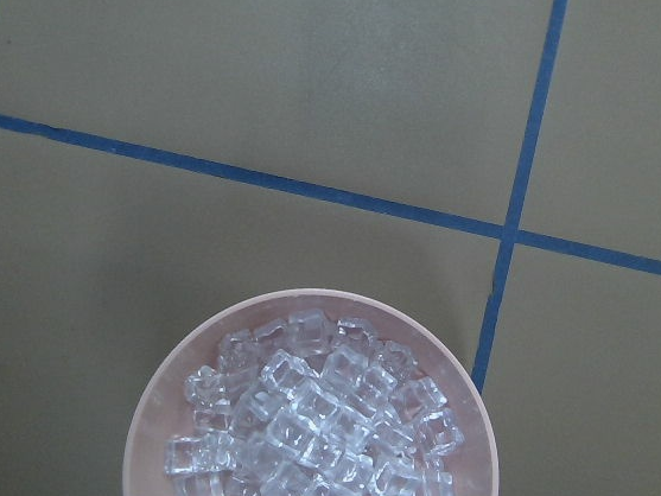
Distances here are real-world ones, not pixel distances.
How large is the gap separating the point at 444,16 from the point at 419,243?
16.7 centimetres

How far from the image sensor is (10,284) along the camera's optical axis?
0.39 metres

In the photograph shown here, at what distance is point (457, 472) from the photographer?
33.5 centimetres

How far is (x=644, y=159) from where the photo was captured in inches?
15.92

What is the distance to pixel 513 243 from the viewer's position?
1.309ft

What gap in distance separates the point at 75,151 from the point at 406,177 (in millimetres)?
240

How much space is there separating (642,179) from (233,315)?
31.0cm

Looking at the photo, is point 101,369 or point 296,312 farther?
point 101,369

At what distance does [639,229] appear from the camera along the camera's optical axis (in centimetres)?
40.2

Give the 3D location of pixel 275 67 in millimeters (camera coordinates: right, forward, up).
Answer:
(-40, 401, 131)

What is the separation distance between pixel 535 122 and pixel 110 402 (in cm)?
36.6

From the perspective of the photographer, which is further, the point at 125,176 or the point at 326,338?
the point at 125,176

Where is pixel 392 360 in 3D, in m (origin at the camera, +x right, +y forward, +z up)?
(0.039, 0.344, -0.070)

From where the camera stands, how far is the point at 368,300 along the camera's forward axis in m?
0.30

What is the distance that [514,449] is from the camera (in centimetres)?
39.2

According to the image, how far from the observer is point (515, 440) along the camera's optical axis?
0.39m

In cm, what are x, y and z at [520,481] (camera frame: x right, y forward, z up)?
(13.5, 39.1, -16.6)

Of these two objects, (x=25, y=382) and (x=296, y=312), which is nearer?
(x=296, y=312)

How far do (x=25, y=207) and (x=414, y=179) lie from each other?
0.28m

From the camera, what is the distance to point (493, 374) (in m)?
0.39

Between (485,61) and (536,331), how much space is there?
0.20 meters
